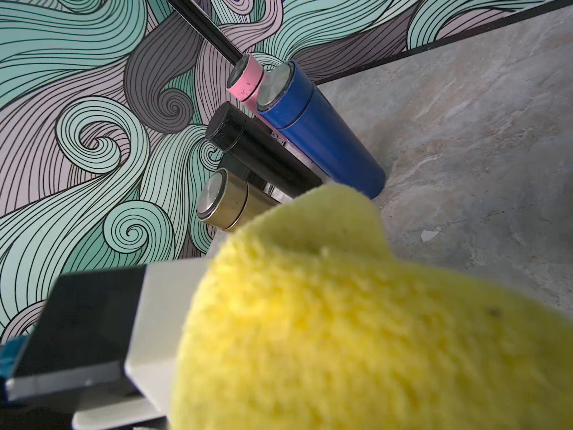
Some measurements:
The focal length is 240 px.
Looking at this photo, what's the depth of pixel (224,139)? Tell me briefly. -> The camera sees pixel (224,139) at a depth of 36.1 centimetres.
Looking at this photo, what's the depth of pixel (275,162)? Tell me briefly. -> The camera sees pixel (275,162) at a depth of 41.5 centimetres.
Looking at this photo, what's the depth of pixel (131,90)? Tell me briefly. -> The camera sees pixel (131,90) at a depth of 60.5 centimetres.
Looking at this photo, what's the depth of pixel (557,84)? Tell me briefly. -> The camera sees pixel (557,84) at a depth of 27.8 centimetres.
